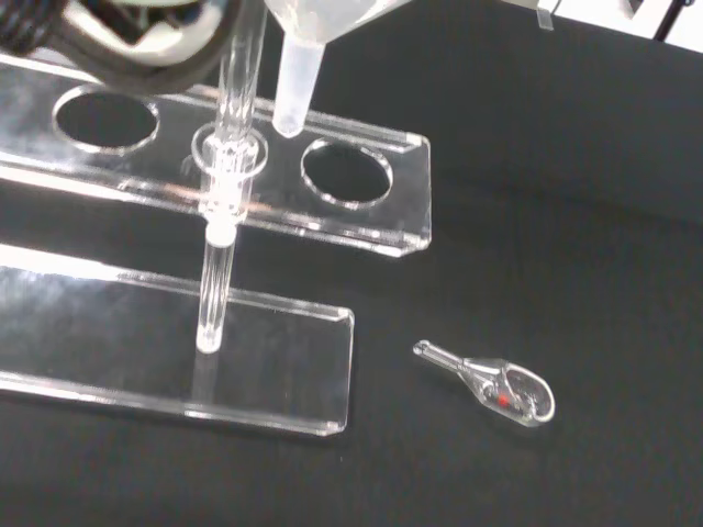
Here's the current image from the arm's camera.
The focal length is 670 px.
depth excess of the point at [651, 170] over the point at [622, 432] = 20.9 centimeters
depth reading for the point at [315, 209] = 30.9 centimeters
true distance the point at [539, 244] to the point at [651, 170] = 19.9 centimeters
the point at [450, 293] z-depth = 54.5 centimeters
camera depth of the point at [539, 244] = 60.5 centimeters
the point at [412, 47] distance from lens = 74.5 centimeters
